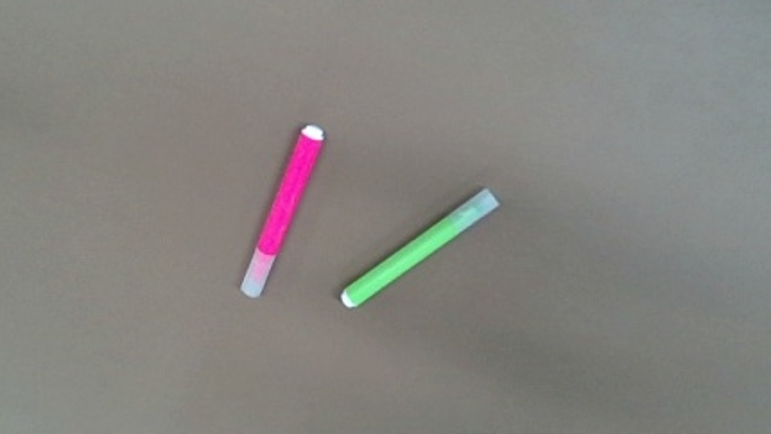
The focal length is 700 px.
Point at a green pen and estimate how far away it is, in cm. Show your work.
Location: (481, 203)
Endpoints: (343, 303), (493, 196)
Apparent span = sqrt((493 - 343)**2 + (303 - 196)**2) = 184 px
Physical span ~ 13.2 cm
Depth = focal length * physical span / apparent span = 700 * 13.2 / 184 = 50.2 cm
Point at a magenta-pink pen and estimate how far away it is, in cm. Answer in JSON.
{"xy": [305, 151], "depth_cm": 46.8}
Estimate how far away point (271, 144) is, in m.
0.479
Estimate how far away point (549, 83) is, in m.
0.465
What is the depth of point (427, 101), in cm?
46.9
